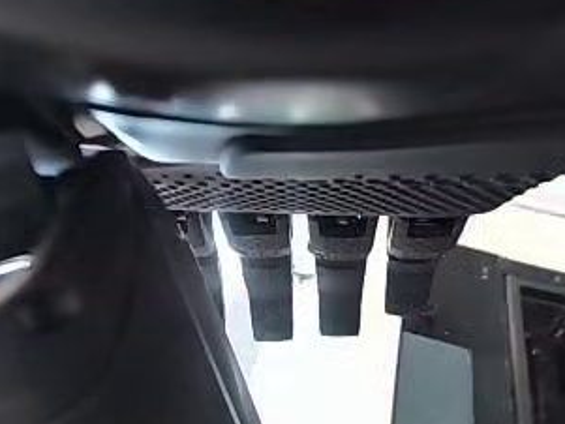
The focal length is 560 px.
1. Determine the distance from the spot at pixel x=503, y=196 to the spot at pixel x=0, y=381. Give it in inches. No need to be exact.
3 inches
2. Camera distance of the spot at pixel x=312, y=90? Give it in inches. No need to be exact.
2 inches
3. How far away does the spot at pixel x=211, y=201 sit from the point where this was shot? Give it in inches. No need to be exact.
4 inches
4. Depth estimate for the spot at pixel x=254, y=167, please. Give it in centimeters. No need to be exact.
7 centimeters
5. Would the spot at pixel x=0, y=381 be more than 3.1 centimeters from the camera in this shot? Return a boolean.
true
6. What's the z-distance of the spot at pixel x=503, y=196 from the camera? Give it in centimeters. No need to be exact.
9 centimeters
